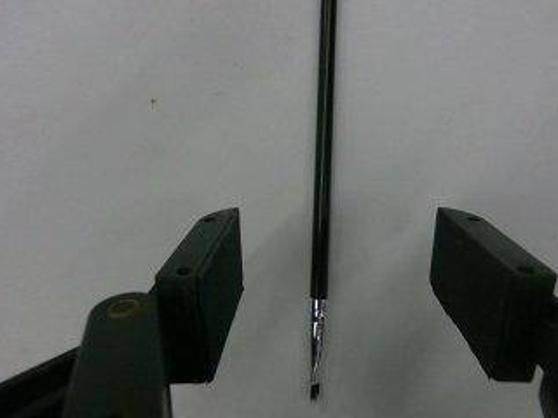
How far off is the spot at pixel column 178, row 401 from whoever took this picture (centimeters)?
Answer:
Roughly 14.4 cm from the viewpoint.
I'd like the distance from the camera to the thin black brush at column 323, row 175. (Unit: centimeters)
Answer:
I'd say 13.5 cm.
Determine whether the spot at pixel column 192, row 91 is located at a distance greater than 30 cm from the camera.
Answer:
No.
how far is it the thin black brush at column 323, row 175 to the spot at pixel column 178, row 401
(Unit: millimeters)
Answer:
Around 100 mm.
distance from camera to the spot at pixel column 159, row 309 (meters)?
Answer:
About 0.070 m from the camera.
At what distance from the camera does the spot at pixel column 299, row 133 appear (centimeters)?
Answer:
It's about 13.7 cm away.
